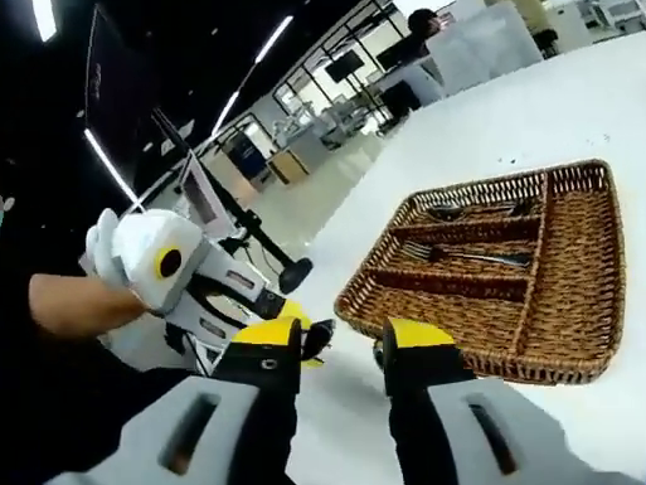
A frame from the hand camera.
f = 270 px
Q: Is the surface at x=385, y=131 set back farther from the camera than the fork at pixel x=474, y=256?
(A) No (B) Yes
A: (B)
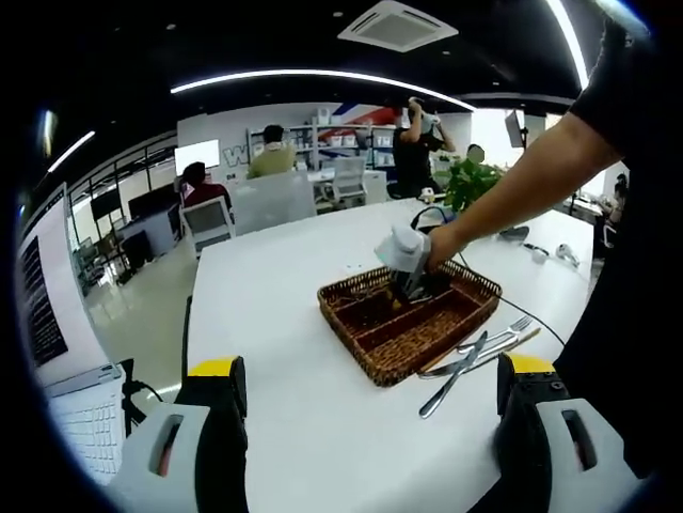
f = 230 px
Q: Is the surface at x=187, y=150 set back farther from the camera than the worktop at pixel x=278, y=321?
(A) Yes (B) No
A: (A)
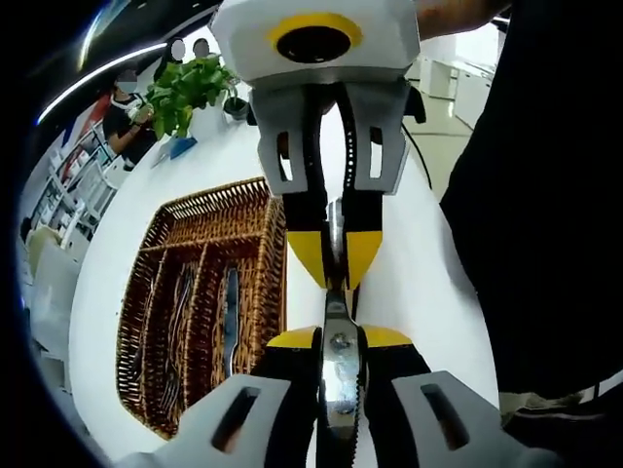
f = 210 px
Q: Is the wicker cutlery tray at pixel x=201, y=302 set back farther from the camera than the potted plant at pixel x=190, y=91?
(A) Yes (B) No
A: (B)
